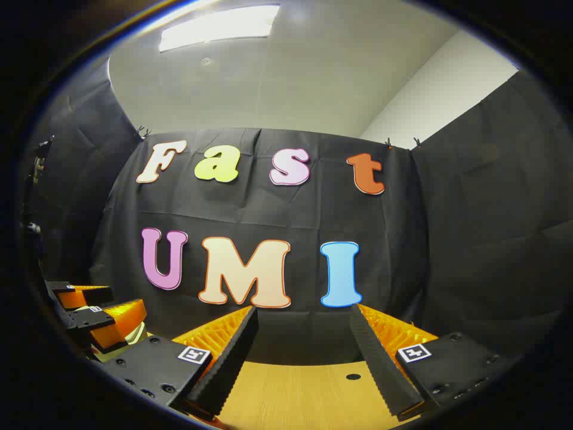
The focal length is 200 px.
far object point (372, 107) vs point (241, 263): point (372, 107)
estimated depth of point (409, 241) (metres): 0.767
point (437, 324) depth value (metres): 0.528
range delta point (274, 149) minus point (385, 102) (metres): -0.861
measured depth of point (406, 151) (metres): 1.067
